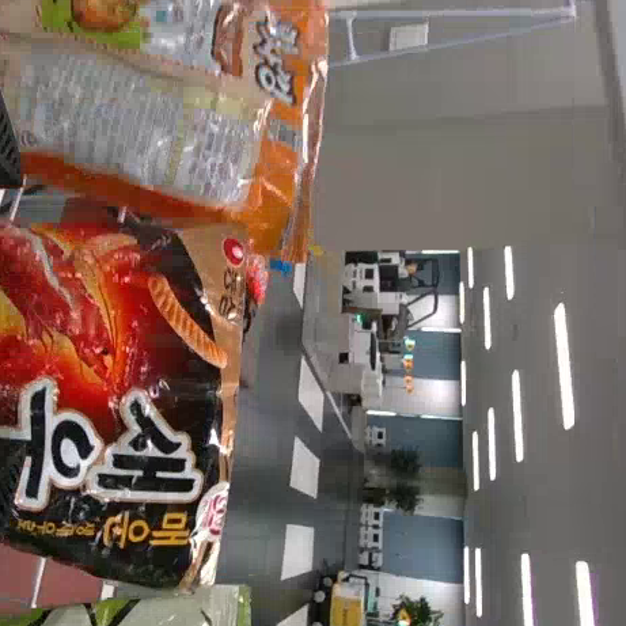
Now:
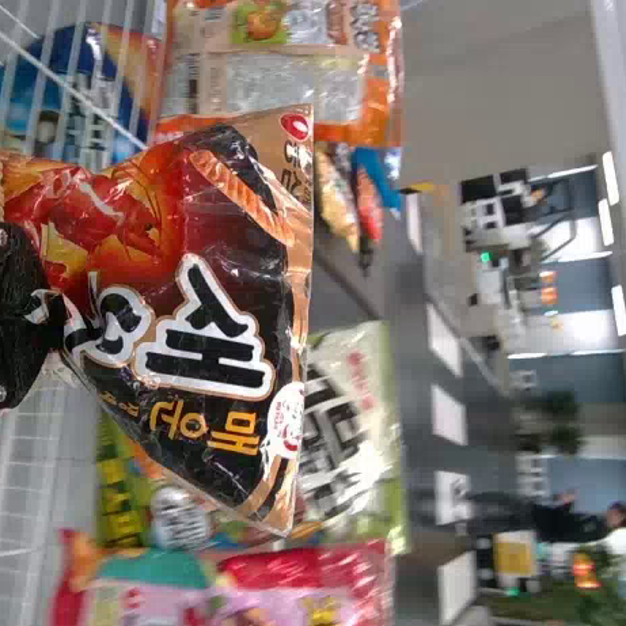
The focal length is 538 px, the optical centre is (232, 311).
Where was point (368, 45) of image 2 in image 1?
[275, 87]
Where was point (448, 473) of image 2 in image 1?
[298, 526]
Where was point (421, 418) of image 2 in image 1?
[278, 469]
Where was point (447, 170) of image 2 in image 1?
[338, 236]
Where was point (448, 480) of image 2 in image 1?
[297, 533]
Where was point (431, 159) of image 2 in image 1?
[324, 223]
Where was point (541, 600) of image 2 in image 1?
out of view
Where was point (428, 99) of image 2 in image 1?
[331, 163]
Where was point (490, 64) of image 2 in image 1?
[395, 142]
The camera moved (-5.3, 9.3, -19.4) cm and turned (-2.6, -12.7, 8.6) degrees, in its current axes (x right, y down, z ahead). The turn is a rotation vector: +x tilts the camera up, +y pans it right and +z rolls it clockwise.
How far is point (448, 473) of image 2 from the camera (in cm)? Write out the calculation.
Same point in image 1: (298, 526)
Lens distortion: small
Corrected for the turn = (298, 526) rotated by (2.6, 12.7, -8.6) degrees = (454, 488)
Parallax in y = 488 − 473 = 15 px
Pixels from centre = 488 − 311 = 177 px
Depth = (focal length × move down − pixels from centre × move ahead) / parallax = (538 × 9.3 − 177 × (-19.4)) / 15 = (5003.4 − (-3433.8)) / 15 = 8437.2 / 15 = 562.5 cm
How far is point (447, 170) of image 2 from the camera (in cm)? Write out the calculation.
Same point in image 1: (338, 236)
Lens distortion: small
Corrected for the turn = (338, 236) rotated by (2.6, 12.7, -8.6) degrees = (455, 179)
Parallax in y = 179 − 170 = 9 px, too small to triangulate
Depth ≈ 221.3 cm
